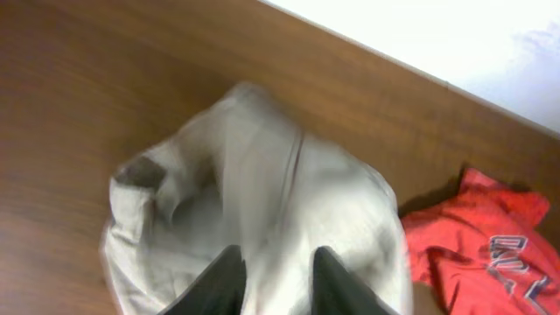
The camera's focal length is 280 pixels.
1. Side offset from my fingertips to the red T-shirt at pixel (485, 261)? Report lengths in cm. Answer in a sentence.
The horizontal offset in the image from the tool tip to the red T-shirt at pixel (485, 261) is 29.9 cm right.
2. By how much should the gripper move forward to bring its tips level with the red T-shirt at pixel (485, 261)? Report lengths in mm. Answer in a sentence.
The axial distance from the jaws to the red T-shirt at pixel (485, 261) is 237 mm.
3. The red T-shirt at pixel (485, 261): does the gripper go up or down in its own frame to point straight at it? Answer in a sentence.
For pointing at the red T-shirt at pixel (485, 261), the required vertical shift in the tool frame is down.
